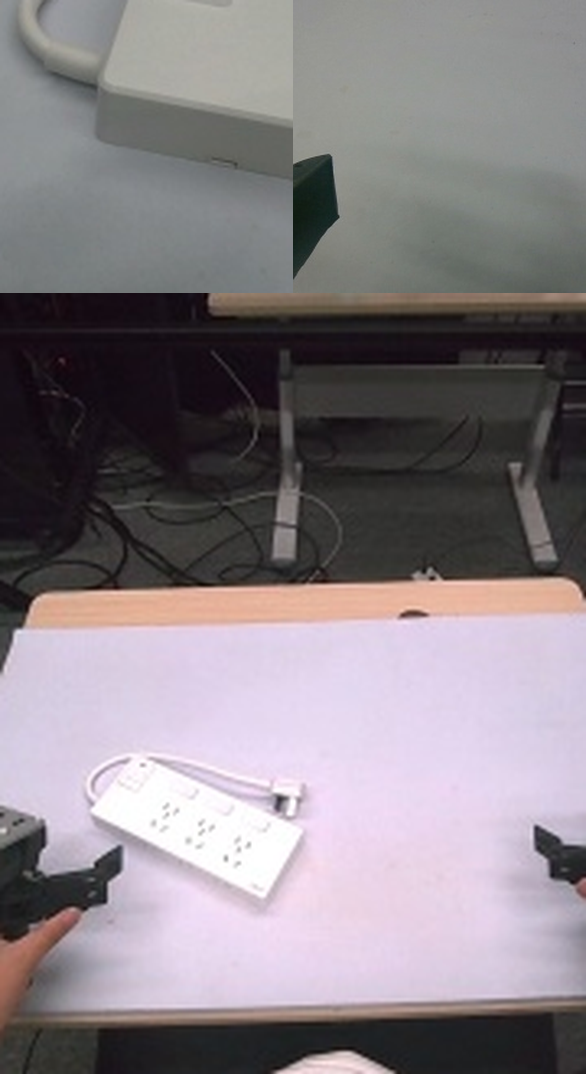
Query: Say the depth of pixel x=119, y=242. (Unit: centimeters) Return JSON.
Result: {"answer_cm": 14.1}
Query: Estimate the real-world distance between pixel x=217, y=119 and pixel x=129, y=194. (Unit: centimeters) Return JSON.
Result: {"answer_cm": 3.4}
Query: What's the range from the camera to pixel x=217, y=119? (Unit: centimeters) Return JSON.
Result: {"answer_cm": 14.2}
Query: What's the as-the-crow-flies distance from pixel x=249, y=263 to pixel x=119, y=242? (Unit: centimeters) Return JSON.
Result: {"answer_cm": 3.7}
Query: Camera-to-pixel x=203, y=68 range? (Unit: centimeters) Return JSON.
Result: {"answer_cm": 14.8}
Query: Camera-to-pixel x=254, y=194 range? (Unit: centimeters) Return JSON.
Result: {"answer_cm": 15.3}
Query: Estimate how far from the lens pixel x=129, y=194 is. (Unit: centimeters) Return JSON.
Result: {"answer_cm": 15.0}
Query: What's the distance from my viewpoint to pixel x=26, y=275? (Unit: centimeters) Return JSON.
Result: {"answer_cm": 13.4}
